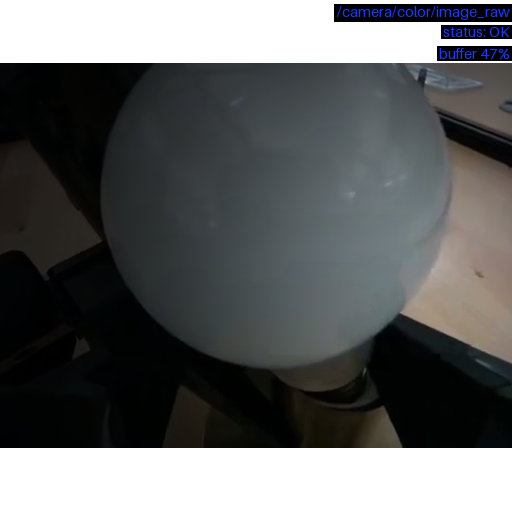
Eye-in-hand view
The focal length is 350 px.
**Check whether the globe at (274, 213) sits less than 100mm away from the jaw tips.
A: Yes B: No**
A

